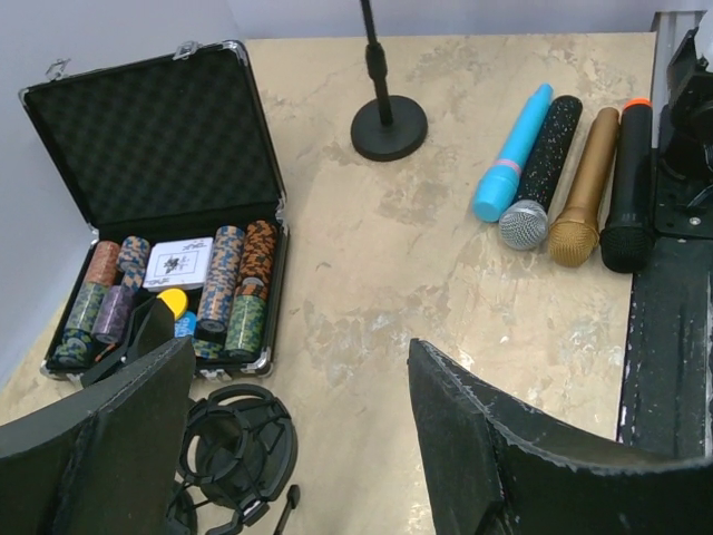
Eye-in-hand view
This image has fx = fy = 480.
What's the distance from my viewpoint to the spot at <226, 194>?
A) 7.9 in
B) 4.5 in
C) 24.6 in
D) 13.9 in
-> C
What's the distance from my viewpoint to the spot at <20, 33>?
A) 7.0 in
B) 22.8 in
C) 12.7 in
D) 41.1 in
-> B
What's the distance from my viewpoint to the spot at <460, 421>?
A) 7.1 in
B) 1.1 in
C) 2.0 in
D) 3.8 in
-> D
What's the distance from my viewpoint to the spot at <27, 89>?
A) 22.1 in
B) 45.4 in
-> A
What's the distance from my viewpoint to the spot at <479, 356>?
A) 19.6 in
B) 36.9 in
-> A
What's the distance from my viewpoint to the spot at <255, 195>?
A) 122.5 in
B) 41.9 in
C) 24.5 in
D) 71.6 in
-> C
